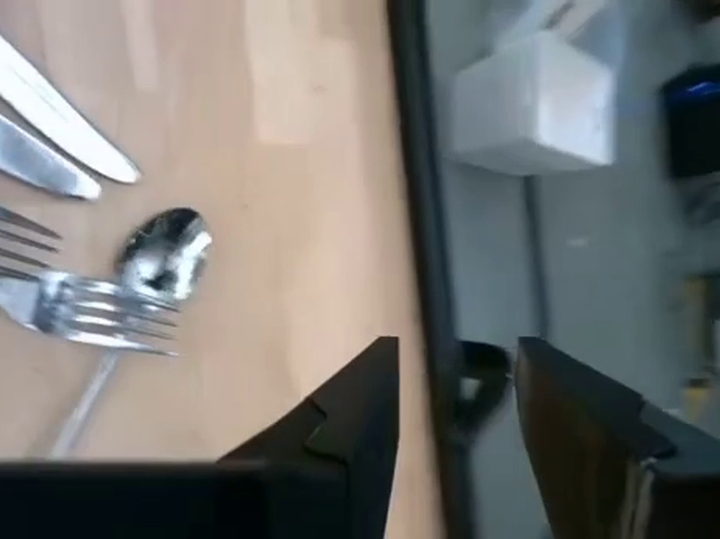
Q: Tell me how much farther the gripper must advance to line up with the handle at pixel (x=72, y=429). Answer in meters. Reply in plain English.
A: Along the tool axis, the handle at pixel (x=72, y=429) sits beyond the tool tip by 0.090 m.
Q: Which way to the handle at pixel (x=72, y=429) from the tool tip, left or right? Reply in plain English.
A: The side of the gripper that the handle at pixel (x=72, y=429) is on is the left.
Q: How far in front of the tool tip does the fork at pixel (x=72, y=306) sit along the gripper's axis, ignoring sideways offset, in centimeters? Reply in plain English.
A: Depth-wise, along the approach, the fork at pixel (x=72, y=306) lies in front of the fingers by 10.9 cm.
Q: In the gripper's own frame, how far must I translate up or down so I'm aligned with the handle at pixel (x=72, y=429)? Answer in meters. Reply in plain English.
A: The gripper's vertical error to the handle at pixel (x=72, y=429), expressed in its own frame, is 0.085 m down.
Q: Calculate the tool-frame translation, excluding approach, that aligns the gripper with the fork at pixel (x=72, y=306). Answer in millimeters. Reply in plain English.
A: The in-plane displacement from the gripper axis to the fork at pixel (x=72, y=306) amounts to 161 mm left and 34 mm down.
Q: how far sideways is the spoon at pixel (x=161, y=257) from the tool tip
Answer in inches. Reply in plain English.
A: The arm's lateral step to align the jaws with the spoon at pixel (x=161, y=257) is 5.0 in left.
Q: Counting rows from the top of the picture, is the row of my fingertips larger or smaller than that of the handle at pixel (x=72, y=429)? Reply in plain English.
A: The row number is smaller for the fingertips.
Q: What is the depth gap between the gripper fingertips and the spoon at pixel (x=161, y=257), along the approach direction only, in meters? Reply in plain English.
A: To be level with the spoon at pixel (x=161, y=257), the gripper must still advance 0.127 m.
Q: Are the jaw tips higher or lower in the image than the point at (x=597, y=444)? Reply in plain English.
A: The jaw tips are higher in the image.
